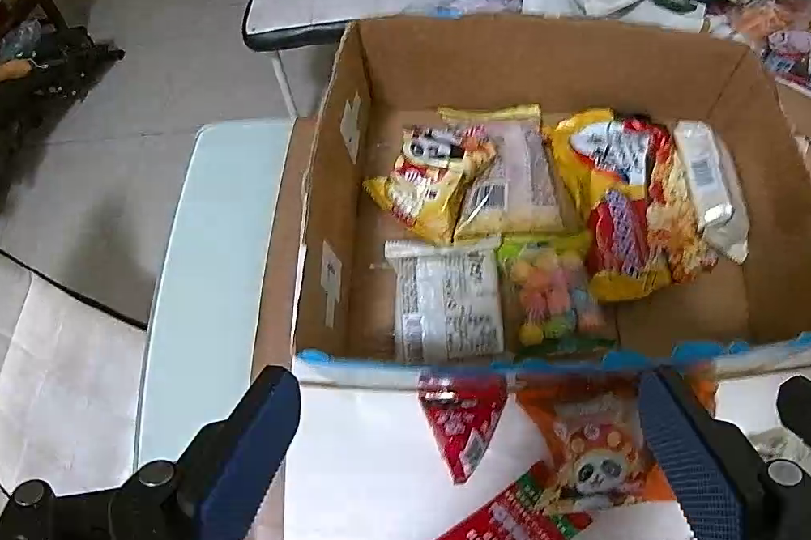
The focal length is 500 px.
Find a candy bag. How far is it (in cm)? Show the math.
Pixel: (438, 160)
Edges: (402, 222), (451, 127)
Apparent size = √((451 − 402)² + (222 − 127)²) = 107 px
Physical size ≈ 8.1 cm
Depth = focal length × physical size ÷ apparent size = 500 × 8.1 ÷ 107 = 37.9 cm
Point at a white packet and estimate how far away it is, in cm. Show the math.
Pixel: (447, 288)
Edges: (396, 303), (500, 298)
Apparent size = √((500 − 396)² + (303 − 298)²) = 104 px
Physical size ≈ 7.1 cm
Depth = focal length × physical size ÷ apparent size = 500 × 7.1 ÷ 104 = 34.1 cm
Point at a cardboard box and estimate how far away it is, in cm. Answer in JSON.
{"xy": [398, 69], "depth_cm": 38.7}
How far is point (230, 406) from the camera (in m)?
0.330
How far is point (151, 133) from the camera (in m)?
1.293
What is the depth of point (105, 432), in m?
0.559
